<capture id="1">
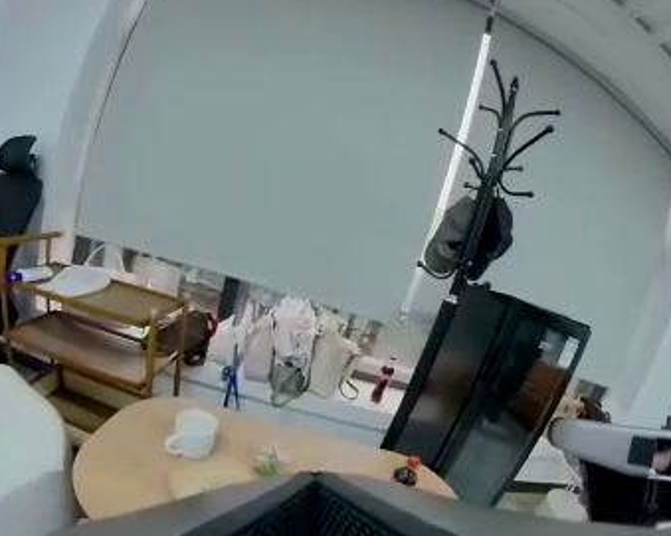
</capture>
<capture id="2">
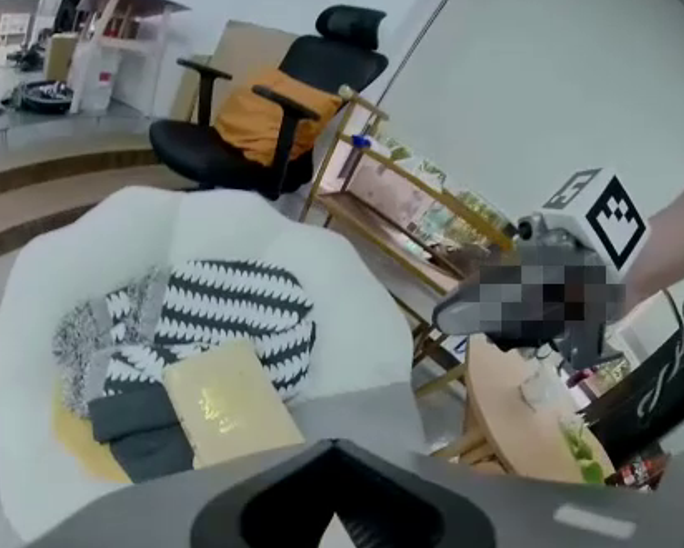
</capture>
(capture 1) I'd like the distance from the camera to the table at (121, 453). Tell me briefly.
I'd say 48.5 centimetres.
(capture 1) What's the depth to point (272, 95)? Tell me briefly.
About 129.0 centimetres.
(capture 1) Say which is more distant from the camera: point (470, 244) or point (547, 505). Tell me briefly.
Farther: point (547, 505)
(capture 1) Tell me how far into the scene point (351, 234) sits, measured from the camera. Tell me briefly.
Around 136.3 centimetres.
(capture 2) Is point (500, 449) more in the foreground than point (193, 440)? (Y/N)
N
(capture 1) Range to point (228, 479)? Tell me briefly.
Roughly 52.9 centimetres.
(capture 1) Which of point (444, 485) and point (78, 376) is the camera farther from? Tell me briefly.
Farther: point (78, 376)
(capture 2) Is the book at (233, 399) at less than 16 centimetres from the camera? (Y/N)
N
